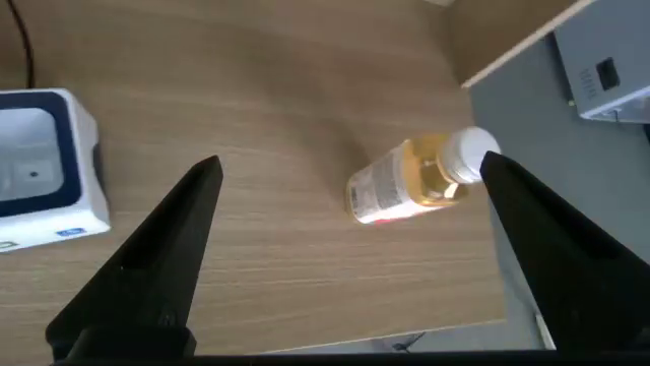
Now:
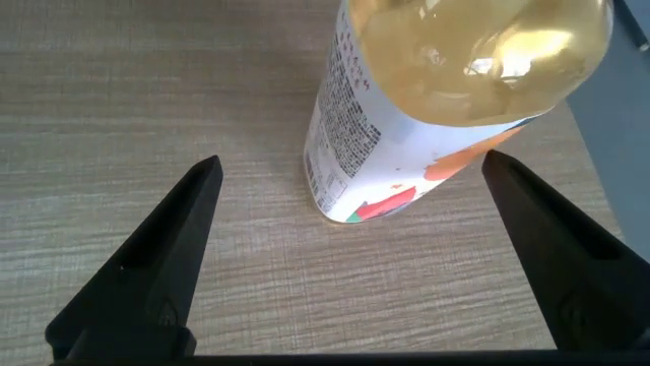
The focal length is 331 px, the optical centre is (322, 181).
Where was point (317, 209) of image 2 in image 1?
[350, 208]
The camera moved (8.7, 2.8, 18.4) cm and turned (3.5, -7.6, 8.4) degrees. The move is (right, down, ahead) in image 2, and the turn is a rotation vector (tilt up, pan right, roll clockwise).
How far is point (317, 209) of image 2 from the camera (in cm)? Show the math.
Match in image 1: (350, 208)
Lens distortion: small
With the camera's turn undone = (350, 208) rotated by (-3.5, 7.6, -8.4) degrees = (400, 221)
Disparity in x = 400 - 317 = 83 px
Pixels from centre = 400 - 322 = 78 px
Depth = (focal length × move right - pixels from centre × move ahead) / disparity = (331 × 8.7 - 78 × 18.4) / 83 = (2879.7 - 1435.2) / 83 = 1444.5 / 83 = 17.4 cm
